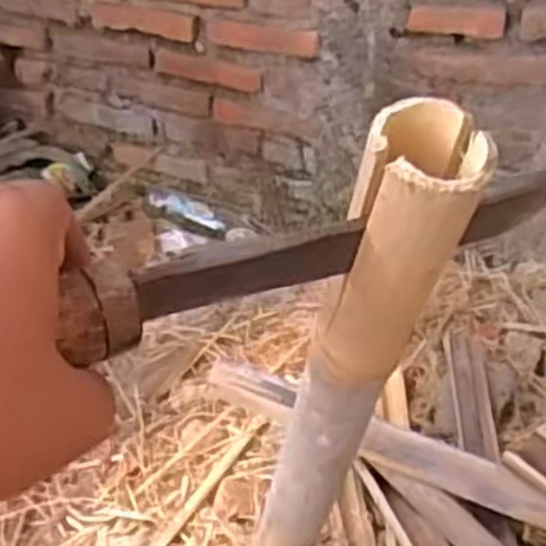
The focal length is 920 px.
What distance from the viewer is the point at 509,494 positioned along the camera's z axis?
101.5cm

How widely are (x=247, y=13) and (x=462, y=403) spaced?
782 millimetres

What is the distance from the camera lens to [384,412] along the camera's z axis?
1.23 m

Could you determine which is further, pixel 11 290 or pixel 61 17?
pixel 61 17

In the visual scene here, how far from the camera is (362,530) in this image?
3.538ft

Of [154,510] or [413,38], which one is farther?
[413,38]

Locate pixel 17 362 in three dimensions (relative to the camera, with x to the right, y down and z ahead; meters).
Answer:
(-0.064, 0.022, 0.227)

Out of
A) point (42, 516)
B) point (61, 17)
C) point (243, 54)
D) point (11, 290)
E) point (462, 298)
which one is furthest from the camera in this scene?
point (61, 17)

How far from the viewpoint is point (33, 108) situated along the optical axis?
1.96m

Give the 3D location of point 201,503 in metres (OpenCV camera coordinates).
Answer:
(-0.090, 0.292, 1.146)

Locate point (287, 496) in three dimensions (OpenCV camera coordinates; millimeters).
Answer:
(8, 132, 536)

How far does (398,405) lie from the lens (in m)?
1.23

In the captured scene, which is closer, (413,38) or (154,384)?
(154,384)

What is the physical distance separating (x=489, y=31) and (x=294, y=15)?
317 millimetres

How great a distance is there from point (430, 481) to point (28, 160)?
1182 mm

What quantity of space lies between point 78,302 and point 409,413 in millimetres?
990

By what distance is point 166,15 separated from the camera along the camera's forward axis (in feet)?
5.56

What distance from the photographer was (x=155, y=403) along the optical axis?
1294mm

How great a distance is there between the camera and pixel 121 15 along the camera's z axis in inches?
68.90

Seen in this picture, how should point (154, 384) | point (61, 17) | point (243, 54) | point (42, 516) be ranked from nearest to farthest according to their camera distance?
1. point (42, 516)
2. point (154, 384)
3. point (243, 54)
4. point (61, 17)

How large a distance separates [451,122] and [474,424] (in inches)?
35.45

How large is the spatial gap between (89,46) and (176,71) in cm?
22.1

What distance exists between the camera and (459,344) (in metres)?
1.29
